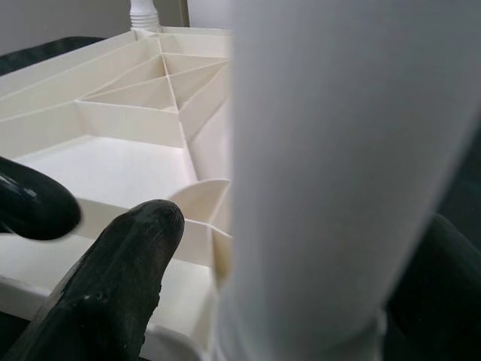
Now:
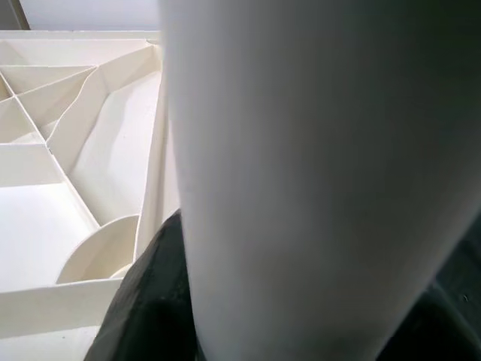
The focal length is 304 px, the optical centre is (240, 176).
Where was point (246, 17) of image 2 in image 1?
out of view
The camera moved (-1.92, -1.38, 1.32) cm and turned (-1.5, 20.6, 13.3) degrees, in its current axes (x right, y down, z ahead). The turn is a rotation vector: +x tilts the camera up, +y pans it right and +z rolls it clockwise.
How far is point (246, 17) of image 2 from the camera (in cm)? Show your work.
In image 1: out of view, so can't triangulate
Depth by eye ≈ 4.2 cm
